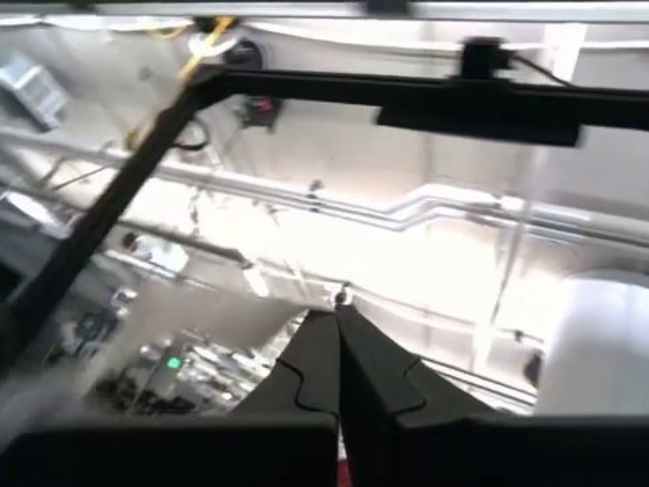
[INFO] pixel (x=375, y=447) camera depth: 0.07 meters
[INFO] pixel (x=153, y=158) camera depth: 0.65 meters
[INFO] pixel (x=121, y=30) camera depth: 2.92 meters
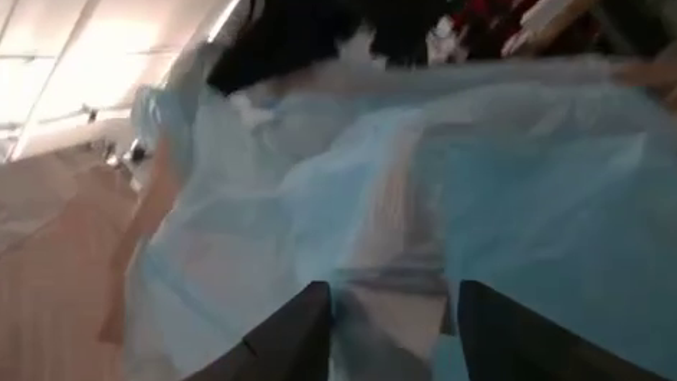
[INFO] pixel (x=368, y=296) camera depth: 0.11 meters
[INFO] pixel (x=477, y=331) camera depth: 0.09 meters
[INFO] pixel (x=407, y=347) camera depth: 0.10 meters
